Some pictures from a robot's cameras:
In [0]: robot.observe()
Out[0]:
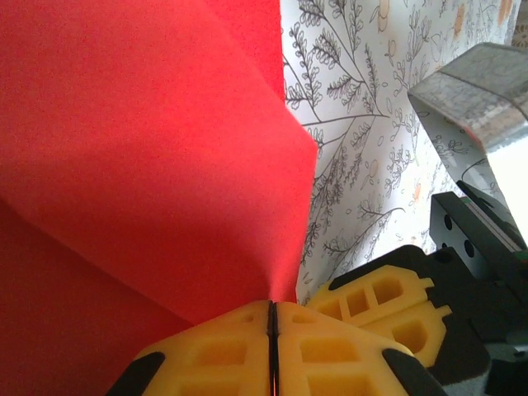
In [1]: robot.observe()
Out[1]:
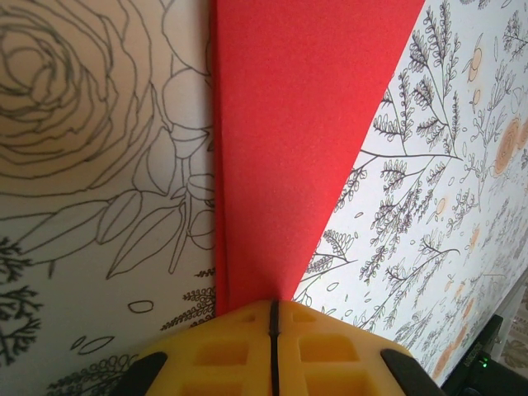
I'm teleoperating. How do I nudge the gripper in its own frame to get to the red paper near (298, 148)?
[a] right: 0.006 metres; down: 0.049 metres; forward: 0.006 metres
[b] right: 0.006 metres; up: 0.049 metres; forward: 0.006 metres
b
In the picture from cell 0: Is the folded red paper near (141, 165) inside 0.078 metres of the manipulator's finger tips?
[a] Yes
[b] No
a
